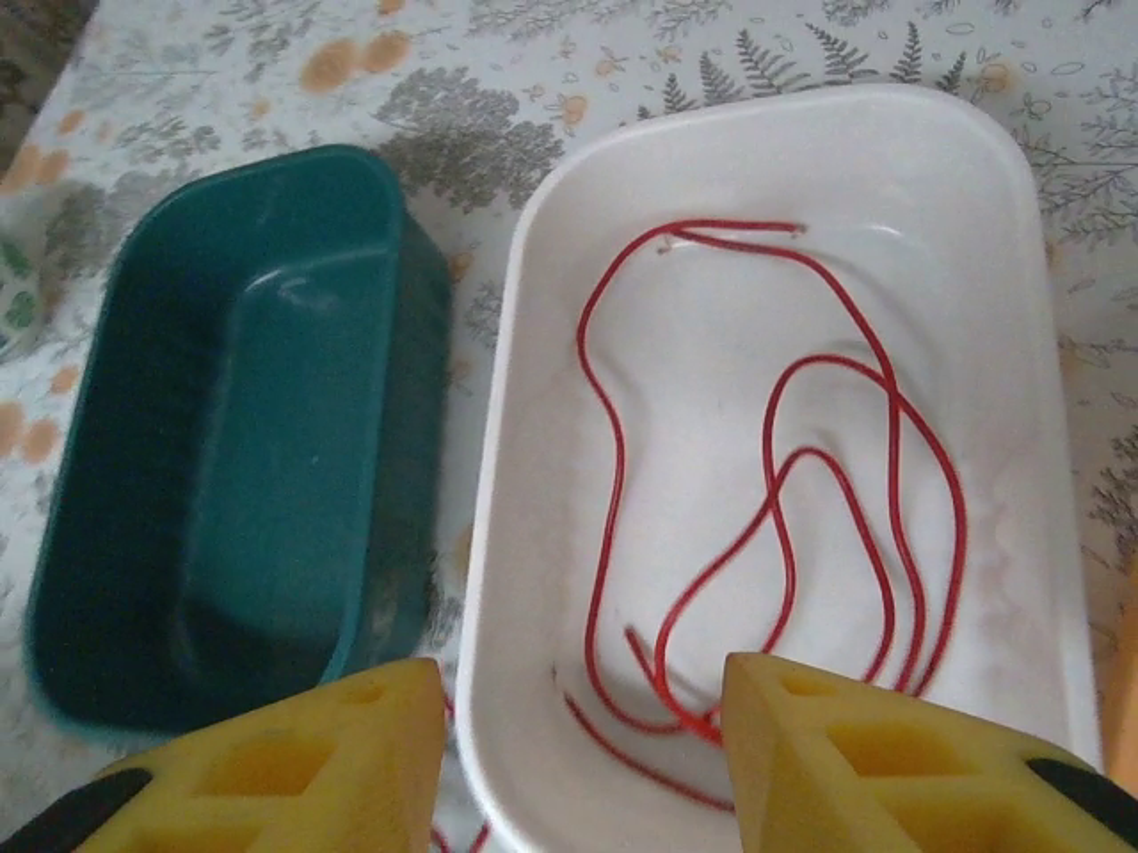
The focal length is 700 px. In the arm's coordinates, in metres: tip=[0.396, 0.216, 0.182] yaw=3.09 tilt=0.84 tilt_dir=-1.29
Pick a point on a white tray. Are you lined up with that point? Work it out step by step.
White tray: pixel (911, 187)
Spot straight below the gripper: (742, 680)
Gap right in the image ≈ 0.078 m
Gap up in the image ≈ 0.160 m
Image right, in the arm's axes = (cos(yaw), sin(yaw)) = (cos(3.09), sin(3.09)) = (-0.999, 0.052)
Image up, in the arm's axes = (-sin(yaw), cos(yaw)) = (-0.052, -0.999)
Move = gap right · image right + gap up · image up = 0.078 · (-0.999, 0.052) + 0.160 · (-0.052, -0.999) = (-0.086, -0.156) m
New position = tip + move = (0.396, 0.216) + (-0.086, -0.156) = (0.310, 0.060) m
Distance to move = √((-0.086)² + (-0.156)²) = 0.178 m
Lined up (within 0.02 m)? 0.178 ≥ 0.02, so no
